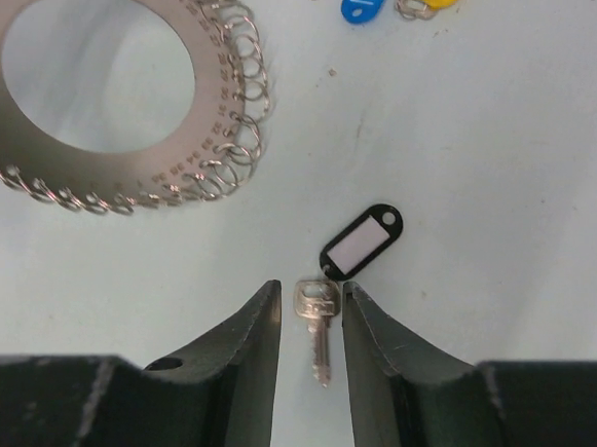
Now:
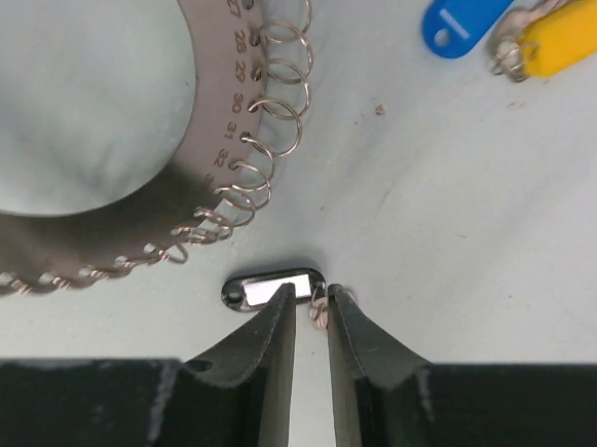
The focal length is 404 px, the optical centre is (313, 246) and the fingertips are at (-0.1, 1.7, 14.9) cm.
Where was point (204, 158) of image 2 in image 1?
[204, 127]
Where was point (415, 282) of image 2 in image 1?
[420, 203]
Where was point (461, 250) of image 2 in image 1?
[454, 161]
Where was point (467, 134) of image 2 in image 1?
[408, 65]
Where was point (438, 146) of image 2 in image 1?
[388, 81]
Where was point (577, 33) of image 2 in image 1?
out of view
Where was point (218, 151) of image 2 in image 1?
[213, 123]
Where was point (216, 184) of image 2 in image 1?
[216, 145]
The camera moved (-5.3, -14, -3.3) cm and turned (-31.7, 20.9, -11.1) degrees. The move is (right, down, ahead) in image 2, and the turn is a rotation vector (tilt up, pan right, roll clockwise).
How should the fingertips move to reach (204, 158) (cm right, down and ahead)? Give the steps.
Same point in image 1: (204, 127)
Lens distortion: small
Corrected for the turn = (204, 127) rotated by (31.7, -20.9, 11.1) degrees = (-22, -357)
Parallax in y = -357 - 158 = -515 px
Pixels from centre = -357 - 246 = -603 px
Depth = (focal length * move down - pixels from centre * move ahead) / parallax = (404 * (-14) - (-603) * (-3.3)) / (-515) = (-5656 - 1989.9) / (-515) = -7645.9 / (-515) = 14.8 cm
Right of the camera = (x - centre x) * depth / focal length = (204 - 313) * 14.8 / 404 = -4.0 cm
Down from the camera = (y - centre y) * depth / focal length = (158 - 246) * 14.8 / 404 = -3.2 cm
Offset = (right, down, depth) - fingertips = (-4.0, -3.2, 14.8) - (-0.1, 1.7, 14.9) = (-3.9, -4.9, -0.1) cm
Between the fingers? no
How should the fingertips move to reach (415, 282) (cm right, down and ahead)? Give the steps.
Same point in image 1: (420, 203)
Lens distortion: small
Corrected for the turn = (420, 203) rotated by (31.7, -20.9, 11.1) degrees = (307, -48)
Parallax in y = -48 - 282 = -330 px
Pixels from centre = -48 - 246 = -294 px
Depth = (focal length * move down - pixels from centre * move ahead) / parallax = (404 * (-14) - (-294) * (-3.3)) / (-330) = (-5656 - 970.2) / (-330) = -6626.2 / (-330) = 20.1 cm
Right of the camera = (x - centre x) * depth / focal length = (415 - 313) * 20.1 / 404 = 5.1 cm
Down from the camera = (y - centre y) * depth / focal length = (282 - 246) * 20.1 / 404 = 1.8 cm
Offset = (right, down, depth) - fingertips = (5.1, 1.8, 20.1) - (-0.1, 1.7, 14.9) = (5.2, 0.1, 5.2) cm
Between the fingers? no
